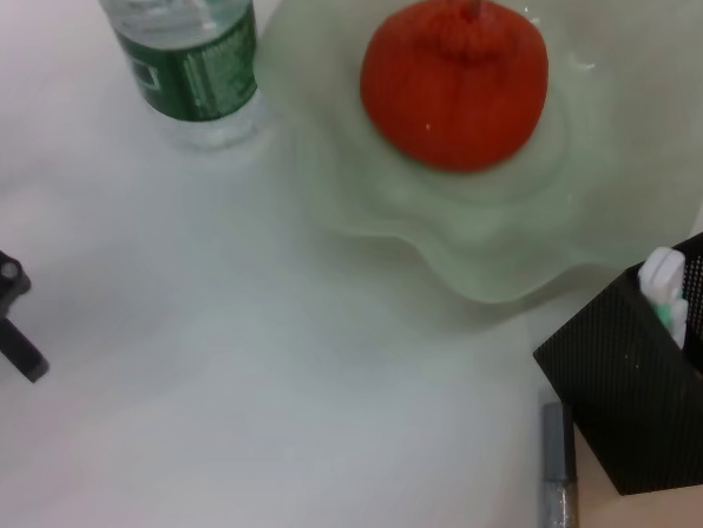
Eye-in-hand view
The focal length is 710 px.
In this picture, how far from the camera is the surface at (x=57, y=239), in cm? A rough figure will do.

34

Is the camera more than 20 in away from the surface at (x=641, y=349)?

No.

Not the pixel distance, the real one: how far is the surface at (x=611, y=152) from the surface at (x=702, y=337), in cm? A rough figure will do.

10

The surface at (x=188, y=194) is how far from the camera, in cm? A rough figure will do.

35

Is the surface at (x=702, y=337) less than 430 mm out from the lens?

Yes.

